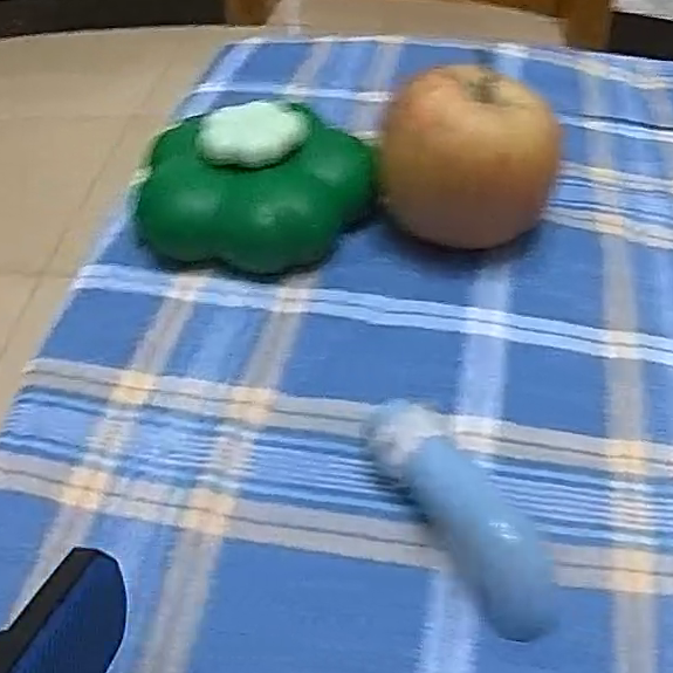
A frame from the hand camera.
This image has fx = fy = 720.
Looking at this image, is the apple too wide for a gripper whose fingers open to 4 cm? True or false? true
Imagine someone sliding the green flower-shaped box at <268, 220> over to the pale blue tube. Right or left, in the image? right
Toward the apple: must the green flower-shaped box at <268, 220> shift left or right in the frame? right
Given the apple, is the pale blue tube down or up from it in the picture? down
